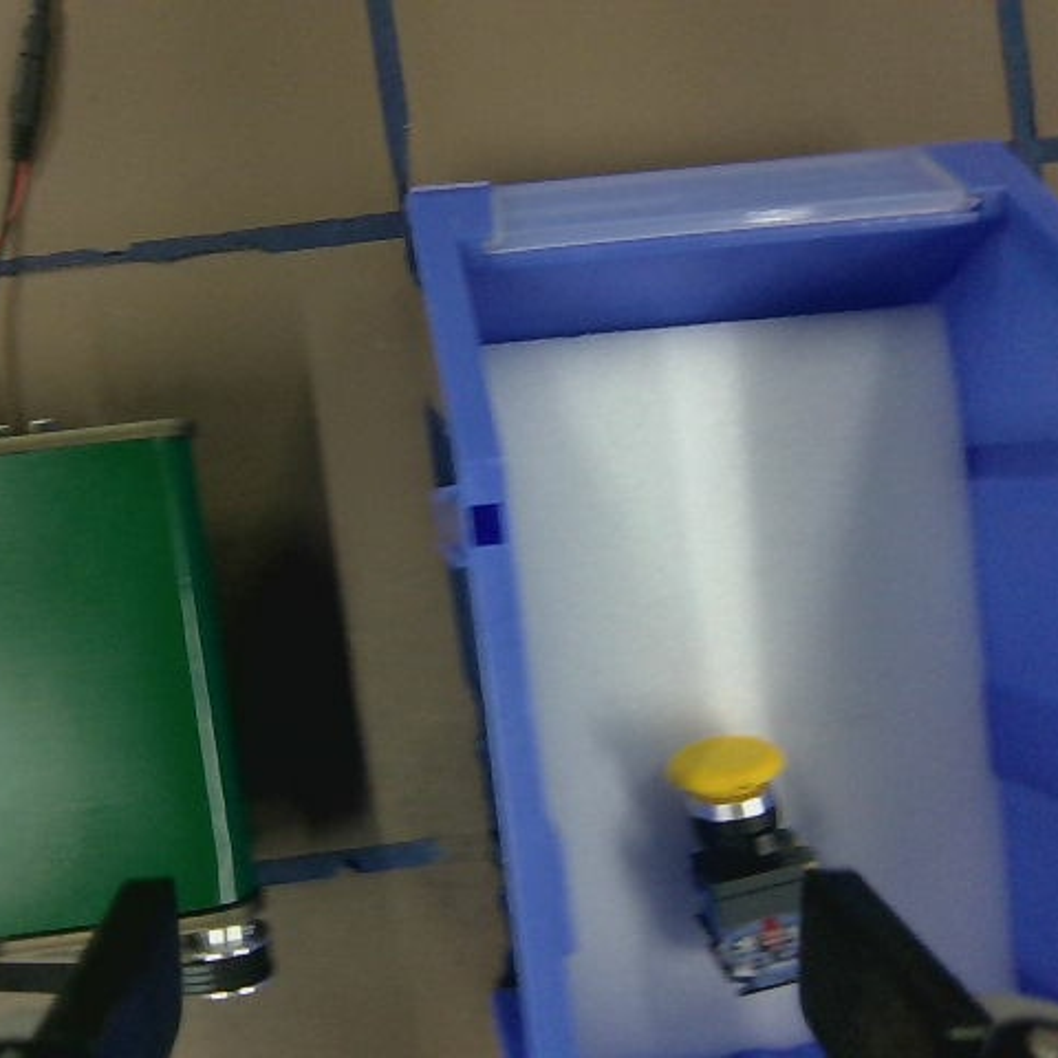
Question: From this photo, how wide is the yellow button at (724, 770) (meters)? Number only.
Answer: 0.037

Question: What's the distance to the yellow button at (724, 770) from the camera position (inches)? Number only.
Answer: 13.7

